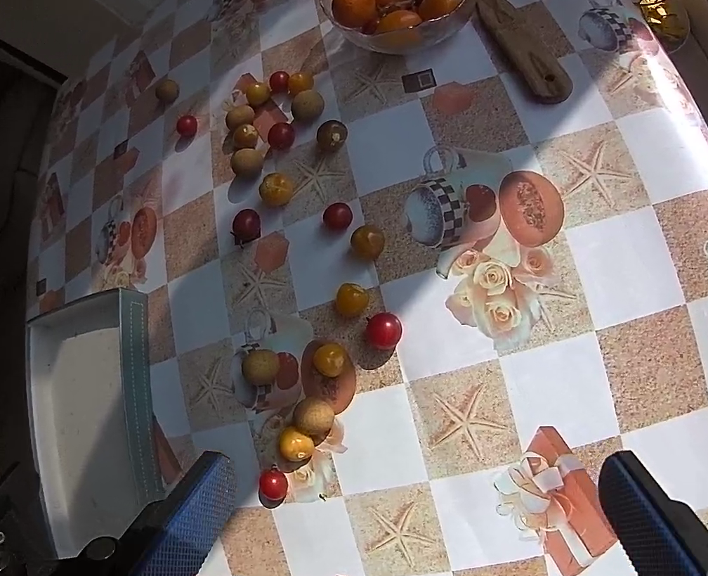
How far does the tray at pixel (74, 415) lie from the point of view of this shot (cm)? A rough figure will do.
39 cm
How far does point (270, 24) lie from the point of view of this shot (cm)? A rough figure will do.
38 cm
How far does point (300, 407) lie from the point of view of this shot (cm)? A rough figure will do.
27 cm
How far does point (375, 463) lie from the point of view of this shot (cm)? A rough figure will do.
27 cm
